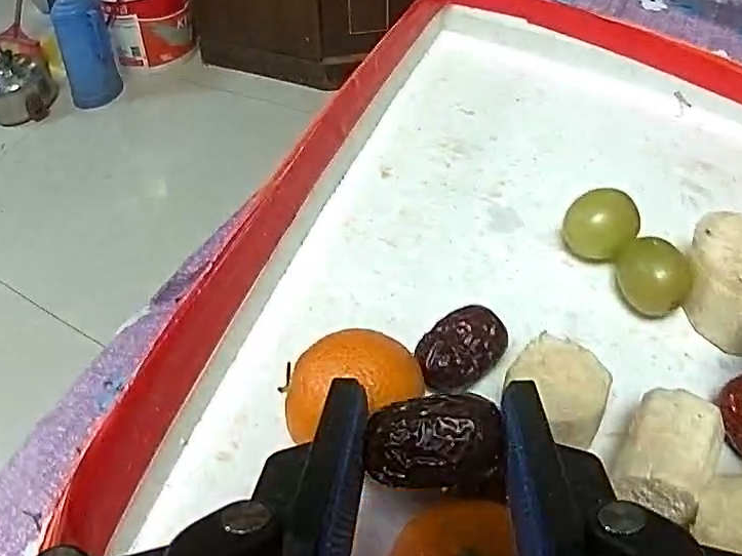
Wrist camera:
Operator: Distance from camera: which is greater, the red-rimmed white tray at (426, 190) or the wrinkled dark fruit at (466, 343)? Reply in plain English.
Robot: the red-rimmed white tray
Operator: Determine the physical width of the grape at (602, 217). Answer in meters. Reply in plain English.
Robot: 0.026 metres
Operator: Estimate the camera's range to the grape at (602, 217). Answer in meters. Reply in plain English.
Robot: I'd estimate 0.197 metres.
Operator: Need depth of the orange at (386, 370) from the camera. Answer in meters. Reply in plain English.
Robot: I'd estimate 0.139 metres.
